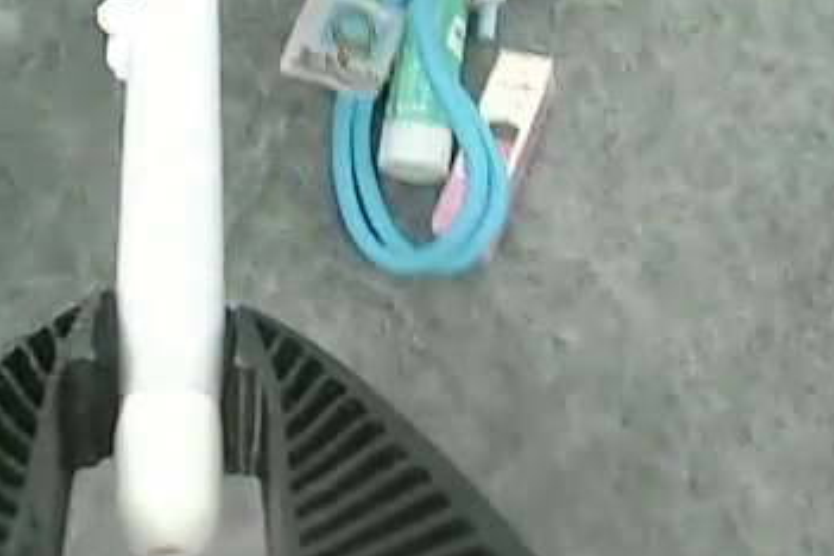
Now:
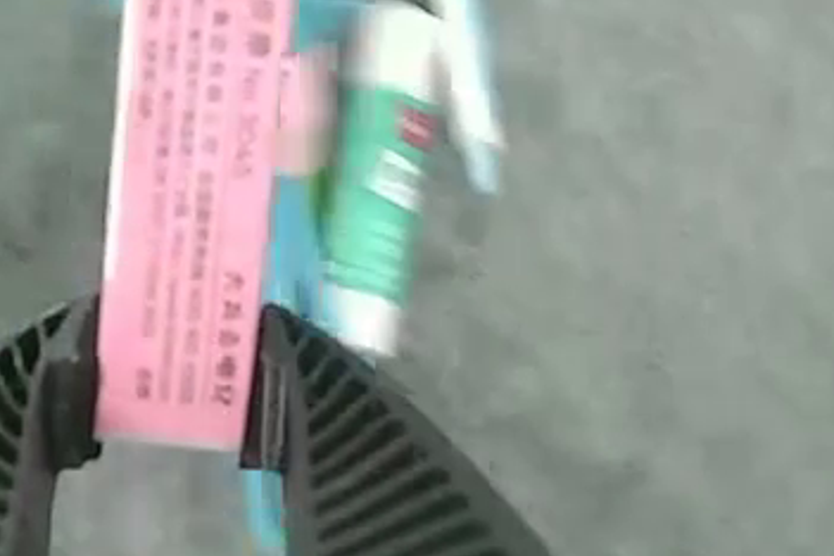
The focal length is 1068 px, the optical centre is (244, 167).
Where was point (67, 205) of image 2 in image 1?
hidden
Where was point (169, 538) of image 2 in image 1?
hidden
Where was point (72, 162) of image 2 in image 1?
out of view
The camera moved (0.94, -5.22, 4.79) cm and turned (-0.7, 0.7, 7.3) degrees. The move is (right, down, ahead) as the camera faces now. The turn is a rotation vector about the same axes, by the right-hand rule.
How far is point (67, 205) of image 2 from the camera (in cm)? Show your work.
Match in image 1: hidden, so can't triangulate
Depth: about 25.0 cm
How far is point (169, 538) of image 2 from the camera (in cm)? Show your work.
Match in image 1: hidden, so can't triangulate
Depth: about 23.7 cm
